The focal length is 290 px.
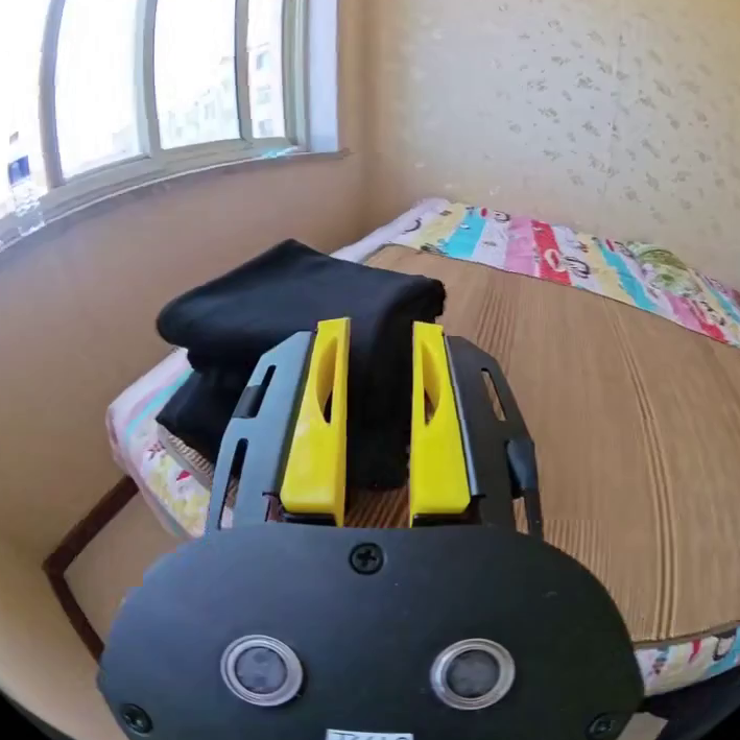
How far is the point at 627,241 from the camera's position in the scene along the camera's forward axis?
1067 millimetres

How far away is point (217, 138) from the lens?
878mm

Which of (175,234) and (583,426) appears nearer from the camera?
(583,426)

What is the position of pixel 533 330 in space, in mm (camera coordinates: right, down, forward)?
(360, -79, 583)

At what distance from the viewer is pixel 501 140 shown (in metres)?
1.090

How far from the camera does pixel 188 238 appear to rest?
0.847m

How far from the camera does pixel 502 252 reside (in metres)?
0.917

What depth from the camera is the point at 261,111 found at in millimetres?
974

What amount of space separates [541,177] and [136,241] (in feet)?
5.774

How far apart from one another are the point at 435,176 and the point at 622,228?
105.8cm

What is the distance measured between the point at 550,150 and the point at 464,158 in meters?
0.454

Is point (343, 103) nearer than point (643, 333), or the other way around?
point (643, 333)

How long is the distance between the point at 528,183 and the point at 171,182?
1.582 m

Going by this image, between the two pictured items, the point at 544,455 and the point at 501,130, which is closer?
the point at 544,455

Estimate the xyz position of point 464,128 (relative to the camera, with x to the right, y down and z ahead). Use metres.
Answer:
(0.487, -1.217, 1.130)

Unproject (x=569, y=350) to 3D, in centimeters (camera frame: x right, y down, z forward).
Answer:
(41.4, -3.1, 52.9)

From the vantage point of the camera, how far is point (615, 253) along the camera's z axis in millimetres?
998

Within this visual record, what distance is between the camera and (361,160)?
1.404 meters

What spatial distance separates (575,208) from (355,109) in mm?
1290

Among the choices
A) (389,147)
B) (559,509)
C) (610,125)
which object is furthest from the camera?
(389,147)

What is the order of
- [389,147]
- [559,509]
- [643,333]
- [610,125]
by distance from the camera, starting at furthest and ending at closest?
[389,147] → [610,125] → [643,333] → [559,509]

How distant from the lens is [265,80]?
883 mm

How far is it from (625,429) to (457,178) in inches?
57.90
